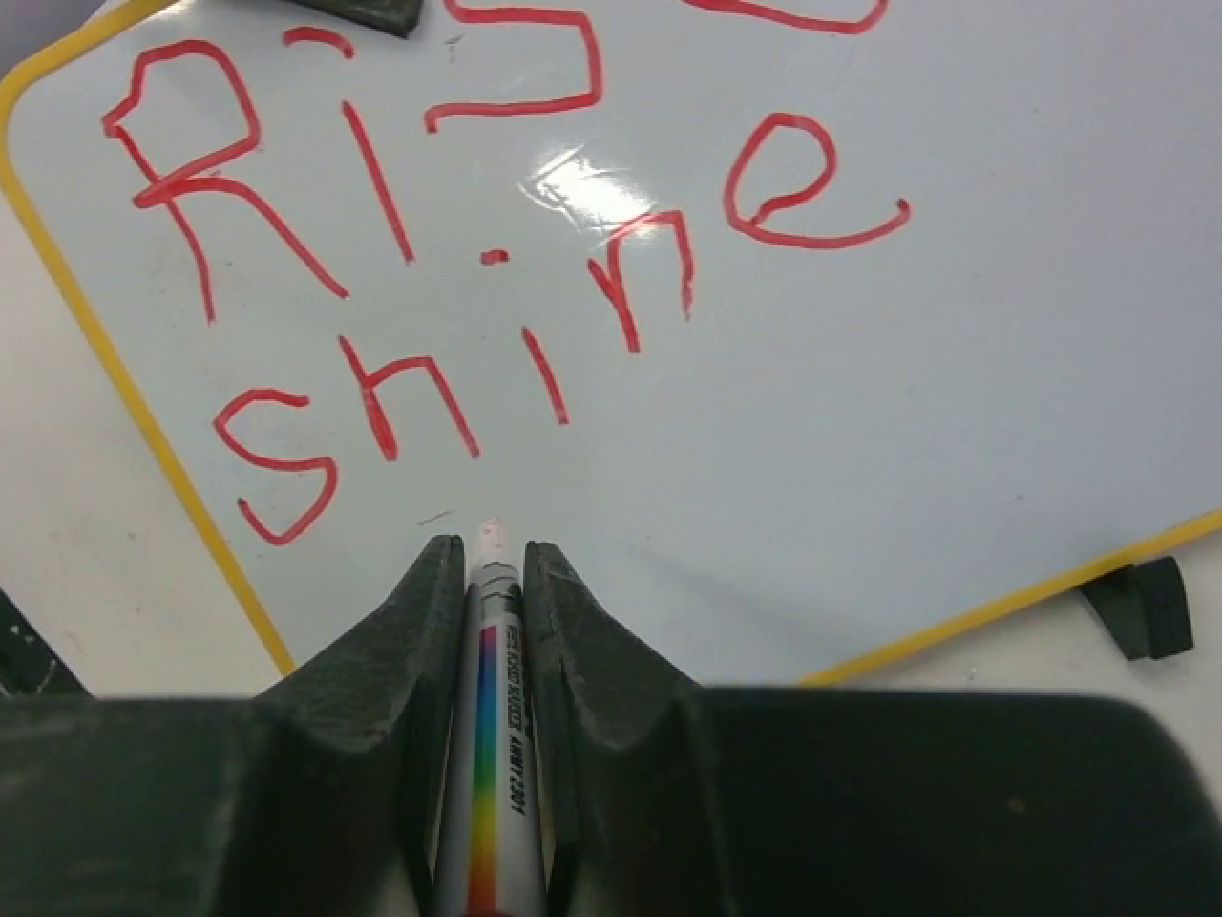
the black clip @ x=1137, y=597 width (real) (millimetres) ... 25
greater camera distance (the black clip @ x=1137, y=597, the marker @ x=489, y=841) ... black clip
